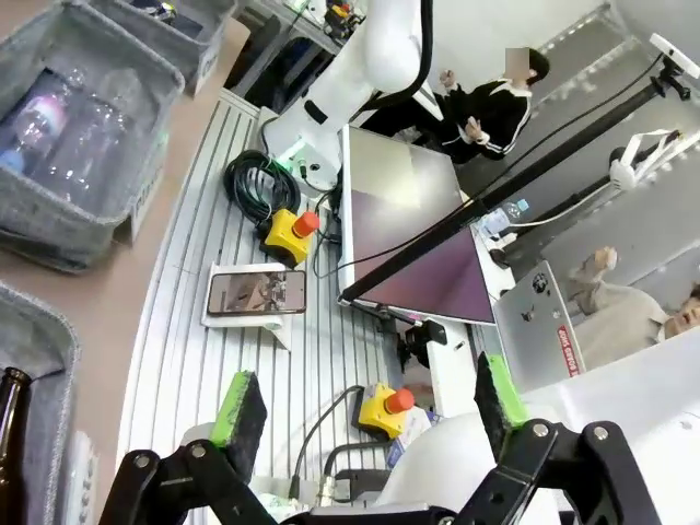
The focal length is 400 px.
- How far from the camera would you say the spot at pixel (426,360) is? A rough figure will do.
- 0.76 m.
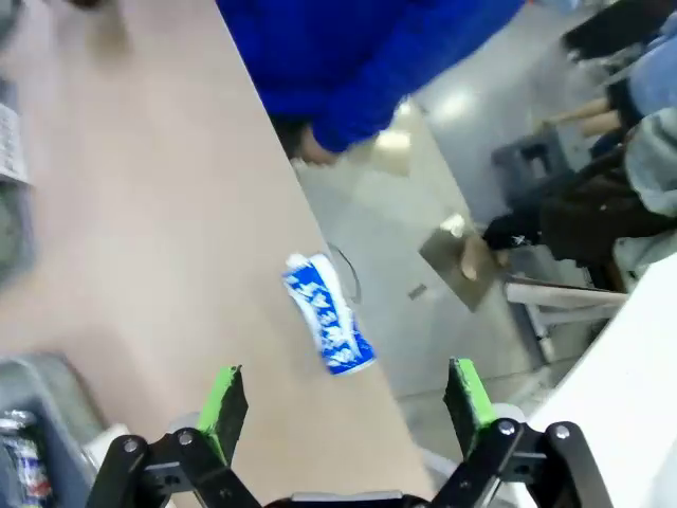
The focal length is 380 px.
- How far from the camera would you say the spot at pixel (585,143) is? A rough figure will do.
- 1.55 m.
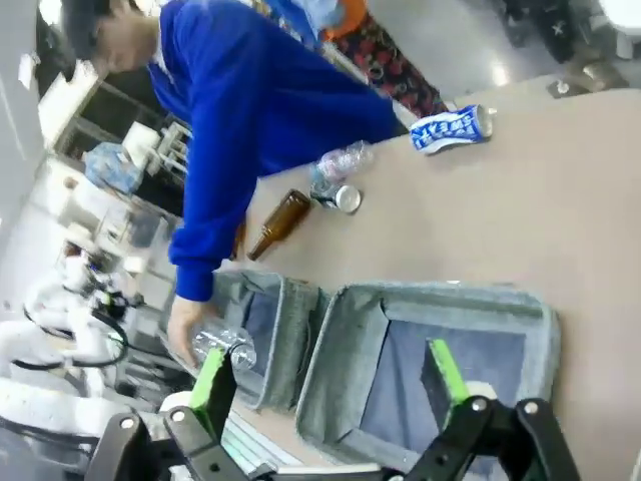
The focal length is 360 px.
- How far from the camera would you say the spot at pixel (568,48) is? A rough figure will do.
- 0.99 m.
